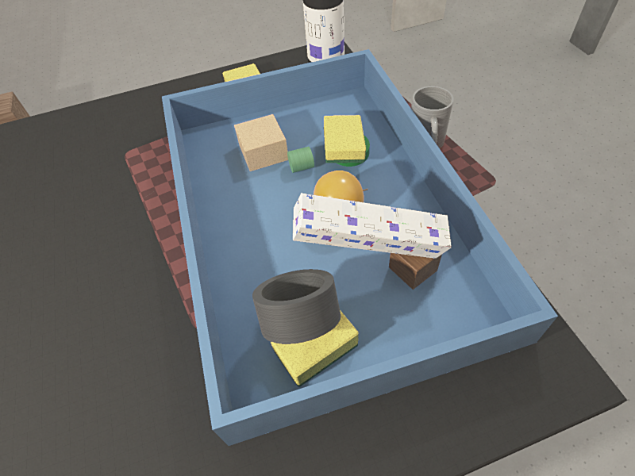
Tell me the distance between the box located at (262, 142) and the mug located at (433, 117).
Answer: 28.6 cm
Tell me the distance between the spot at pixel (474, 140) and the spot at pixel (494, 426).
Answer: 152.4 cm
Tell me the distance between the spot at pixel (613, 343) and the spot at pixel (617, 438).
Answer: 27.3 cm
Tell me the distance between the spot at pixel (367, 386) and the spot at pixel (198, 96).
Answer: 59.8 cm
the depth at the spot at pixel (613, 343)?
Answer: Estimated at 129.1 cm.
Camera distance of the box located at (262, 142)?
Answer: Estimated at 75.2 cm.
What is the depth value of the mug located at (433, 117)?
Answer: The depth is 72.5 cm.
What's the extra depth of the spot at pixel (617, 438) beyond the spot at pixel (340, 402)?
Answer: 62.6 cm behind.
